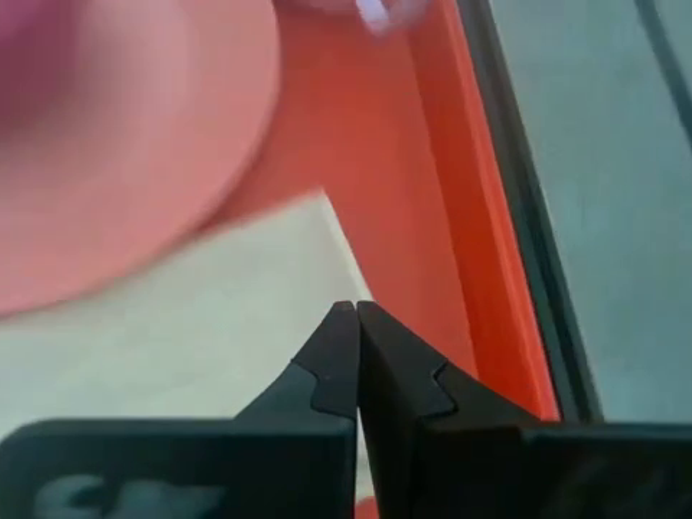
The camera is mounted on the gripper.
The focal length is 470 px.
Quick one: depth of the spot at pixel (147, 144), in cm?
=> about 20.6 centimeters
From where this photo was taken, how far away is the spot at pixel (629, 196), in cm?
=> about 142.3 centimeters
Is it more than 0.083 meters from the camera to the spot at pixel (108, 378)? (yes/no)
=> yes
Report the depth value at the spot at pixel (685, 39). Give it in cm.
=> about 166.9 centimeters
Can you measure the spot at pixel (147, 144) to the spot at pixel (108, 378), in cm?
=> about 10.3 centimeters
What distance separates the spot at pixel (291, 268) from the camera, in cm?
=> about 21.1 centimeters
